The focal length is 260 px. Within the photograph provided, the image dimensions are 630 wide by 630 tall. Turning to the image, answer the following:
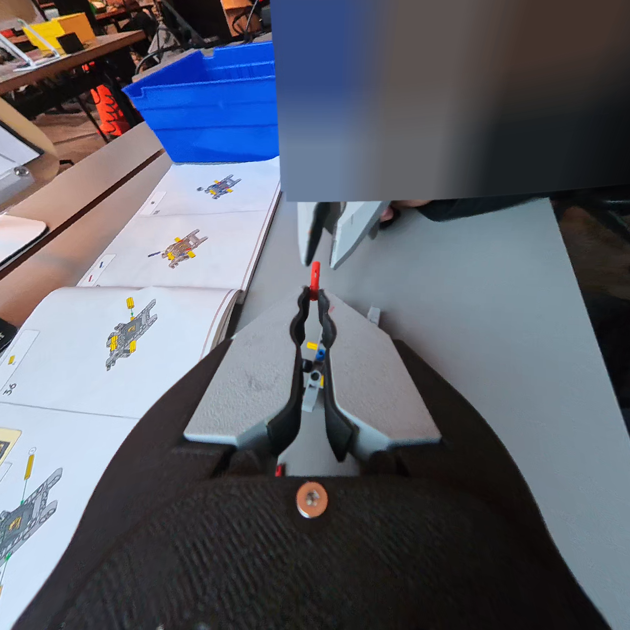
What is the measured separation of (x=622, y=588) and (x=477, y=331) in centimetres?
13.5

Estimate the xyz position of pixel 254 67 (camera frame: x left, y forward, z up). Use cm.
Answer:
(10.7, 46.9, 43.9)

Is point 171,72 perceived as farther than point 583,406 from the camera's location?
Yes

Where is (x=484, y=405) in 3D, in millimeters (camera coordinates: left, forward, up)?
(-107, 167, -57)

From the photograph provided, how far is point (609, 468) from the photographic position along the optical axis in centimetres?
14.1

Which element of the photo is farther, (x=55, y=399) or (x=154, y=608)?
(x=55, y=399)

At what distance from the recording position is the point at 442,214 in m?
0.269

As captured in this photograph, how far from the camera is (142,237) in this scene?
0.320 metres

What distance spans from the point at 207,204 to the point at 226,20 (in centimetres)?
159.0

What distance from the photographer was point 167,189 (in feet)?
1.262

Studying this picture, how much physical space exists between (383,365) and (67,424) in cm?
23.2

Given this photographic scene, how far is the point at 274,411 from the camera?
0.070 m

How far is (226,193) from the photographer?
35.7cm

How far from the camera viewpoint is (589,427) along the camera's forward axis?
153mm

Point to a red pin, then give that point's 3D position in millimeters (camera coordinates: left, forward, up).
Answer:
(315,274), at (0, 152, 23)

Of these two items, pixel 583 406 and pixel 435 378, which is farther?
pixel 583 406

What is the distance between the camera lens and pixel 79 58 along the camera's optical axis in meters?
1.283

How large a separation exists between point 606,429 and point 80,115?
4792 millimetres
